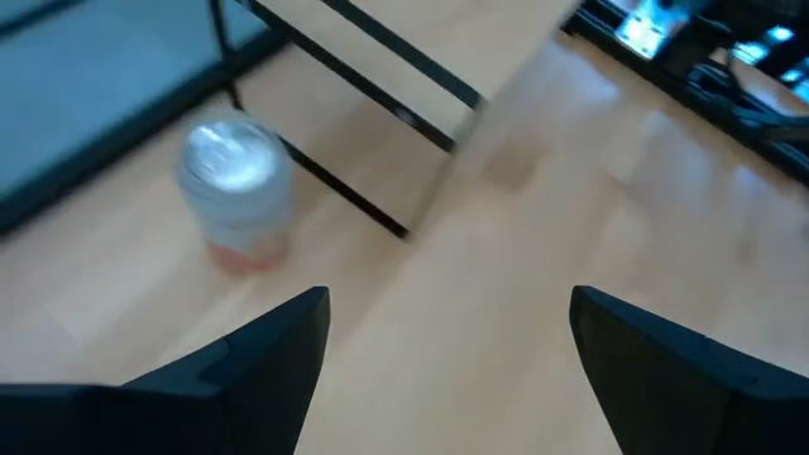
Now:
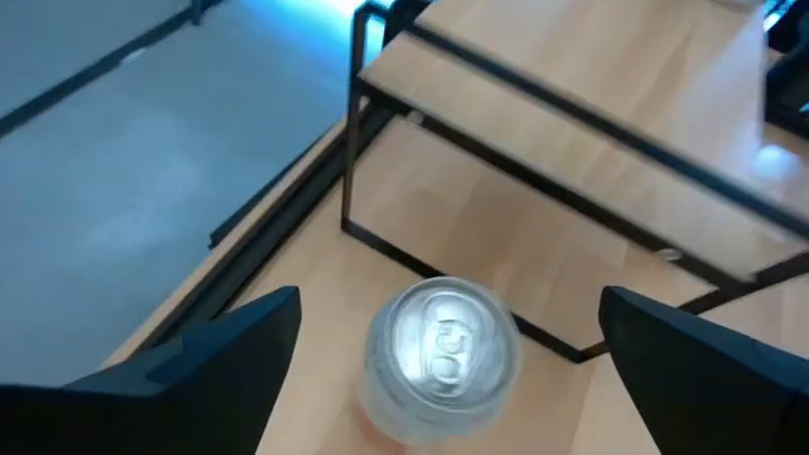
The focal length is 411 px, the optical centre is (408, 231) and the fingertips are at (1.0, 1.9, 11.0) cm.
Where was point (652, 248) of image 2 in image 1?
[392, 110]
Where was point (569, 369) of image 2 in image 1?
[398, 246]
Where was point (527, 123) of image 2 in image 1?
[320, 17]
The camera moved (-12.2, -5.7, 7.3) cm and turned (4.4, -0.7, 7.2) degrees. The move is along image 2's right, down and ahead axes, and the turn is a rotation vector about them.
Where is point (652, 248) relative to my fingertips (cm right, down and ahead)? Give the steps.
Match in image 1: (392, 110)
Lens distortion: small
With the camera's turn undone = (392, 110) rotated by (-4.4, 0.7, -7.2) degrees = (384, 146)
Shift in x = 384 - 652 = -268 px
Pixels from centre = 384 - 408 = -24 px
Depth = (focal length × move right - pixels from centre × move ahead) / shift = (411 × (-12.2) - (-24) × 7.3) / (-268) = (-5014.2 - (-175.2)) / (-268) = -4839 / (-268) = 18.1 cm
Right of the camera ≈ 10.9 cm
Down from the camera ≈ 0.7 cm
Offset = (right, down, depth) - fingertips = (10.9, 0.7, 18.1) - (1.0, 1.9, 11.0) = (9.9, -1.2, 7.1) cm
Would the fingertips close on that exact spot? no
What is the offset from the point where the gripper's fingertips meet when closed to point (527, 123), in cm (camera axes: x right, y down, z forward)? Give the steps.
Match in image 1: (320, 17)
Lens distortion: small
With the camera's turn undone = (320, 17) rotated by (-4.4, 0.7, -7.2) degrees = (305, 68)
Shift in x = 305 - 527 = -222 px
Pixels from centre = 305 - 408 = -103 px
Depth = (focal length × move right - pixels from centre × move ahead) / shift = (411 × (-12.2) - (-103) × 7.3) / (-222) = (-5014.2 - (-751.9)) / (-222) = -4262.3 / (-222) = 19.2 cm
Right of the camera = (x - centre x) × depth / focal length = (527 - 408) × 19.2 / 411 = 5.6 cm
Down from the camera = (y - centre y) × depth / focal length = (123 - 231) × 19.2 / 411 = -5.0 cm
Offset = (right, down, depth) - fingertips = (5.6, -5.0, 19.2) - (1.0, 1.9, 11.0) = (4.6, -6.9, 8.2) cm
Would the fingertips close on that exact spot? no
